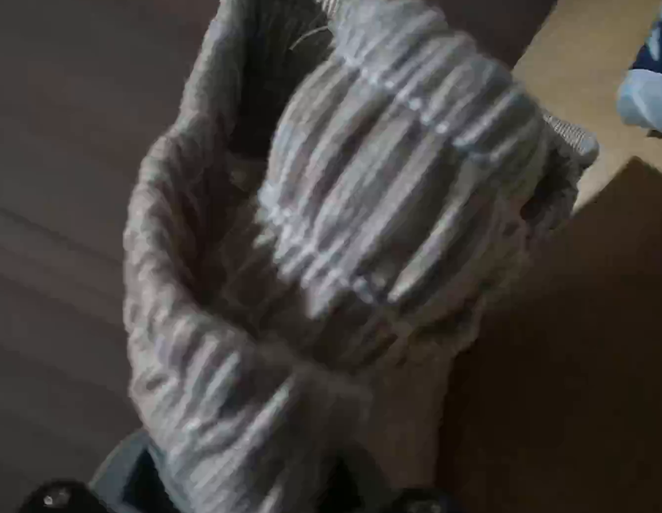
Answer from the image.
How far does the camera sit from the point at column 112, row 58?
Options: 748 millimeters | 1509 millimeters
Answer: 748 millimeters
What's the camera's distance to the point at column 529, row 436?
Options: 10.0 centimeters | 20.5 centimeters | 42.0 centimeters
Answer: 20.5 centimeters
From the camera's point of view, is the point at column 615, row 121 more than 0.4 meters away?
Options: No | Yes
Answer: No
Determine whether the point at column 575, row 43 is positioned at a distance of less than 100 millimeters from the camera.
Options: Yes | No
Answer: No
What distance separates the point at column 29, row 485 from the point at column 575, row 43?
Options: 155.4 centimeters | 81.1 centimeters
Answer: 155.4 centimeters
